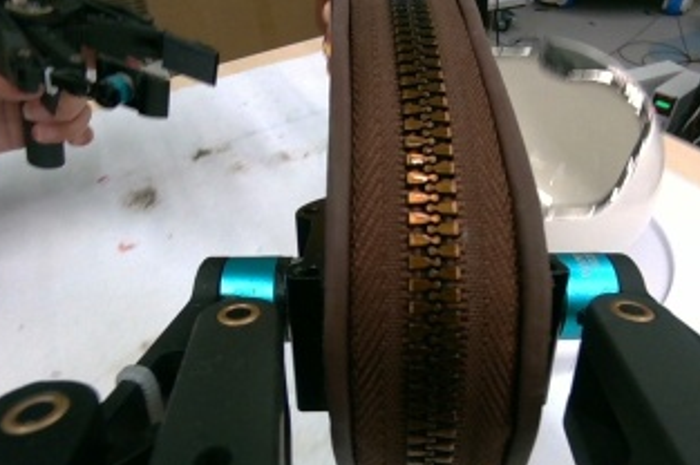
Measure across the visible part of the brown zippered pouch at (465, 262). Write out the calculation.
Physical size ≈ 3.3 cm
Edge pixels: (325, 262), (546, 262)
Apparent size = 546 − 325 = 221 px
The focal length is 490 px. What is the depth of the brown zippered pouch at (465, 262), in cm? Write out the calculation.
Distance = focal length × physical size ÷ apparent size = 490 × 3.3 ÷ 221 = 7.3 cm
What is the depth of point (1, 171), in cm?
40.7
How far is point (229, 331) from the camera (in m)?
0.07
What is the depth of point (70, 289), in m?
0.30
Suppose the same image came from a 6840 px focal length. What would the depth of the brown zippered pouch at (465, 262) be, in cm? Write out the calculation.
Distance = focal length × physical size ÷ apparent size = 6840 × 3.3 ÷ 221 = 102.1 cm
